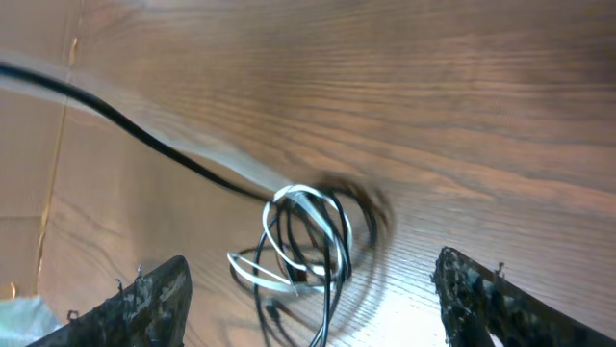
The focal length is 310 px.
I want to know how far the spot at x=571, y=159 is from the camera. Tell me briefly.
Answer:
The scene depth at the spot at x=571, y=159 is 20.9 cm.
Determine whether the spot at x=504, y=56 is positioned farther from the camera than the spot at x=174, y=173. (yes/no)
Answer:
no
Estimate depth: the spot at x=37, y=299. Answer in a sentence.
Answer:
The distance from the camera to the spot at x=37, y=299 comes out to 81.5 cm.
